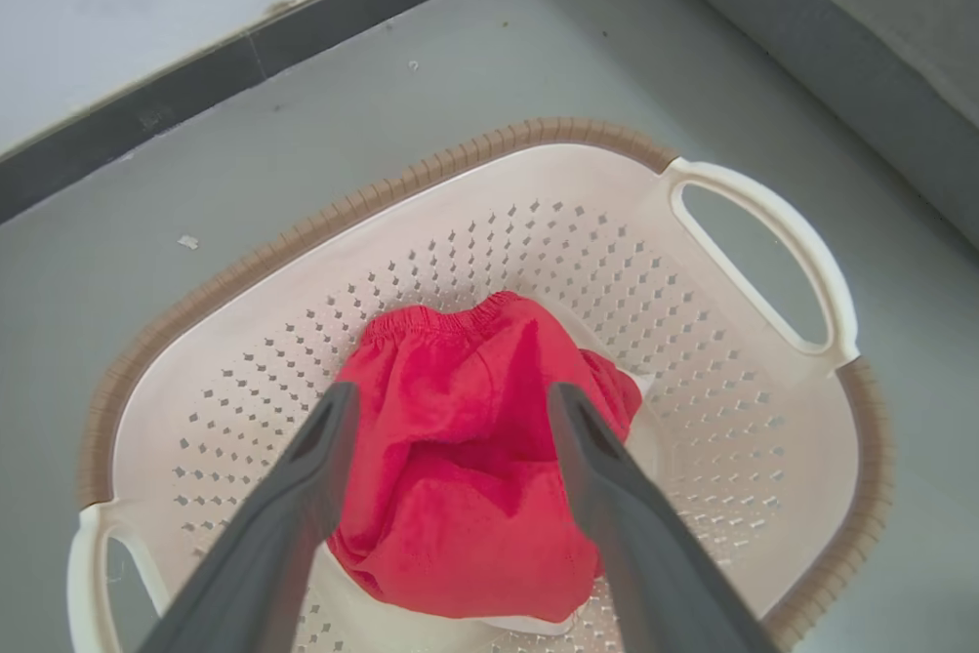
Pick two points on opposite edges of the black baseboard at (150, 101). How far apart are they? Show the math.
True size ≈ 4.2 cm
Opposite edges: (141, 84), (166, 130)
Size in pixels = √((166 − 141)² + (130 − 84)²) = 52 px
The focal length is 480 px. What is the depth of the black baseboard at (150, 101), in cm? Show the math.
Depth = focal length × true size ÷ size in pixels = 480 × 4.2 ÷ 52 = 38.8 cm
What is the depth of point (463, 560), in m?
0.23
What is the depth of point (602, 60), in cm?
47.8
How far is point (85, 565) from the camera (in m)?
0.17
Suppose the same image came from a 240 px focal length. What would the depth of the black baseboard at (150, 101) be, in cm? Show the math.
Depth = focal length × true size ÷ size in pixels = 240 × 4.2 ÷ 52 = 19.4 cm
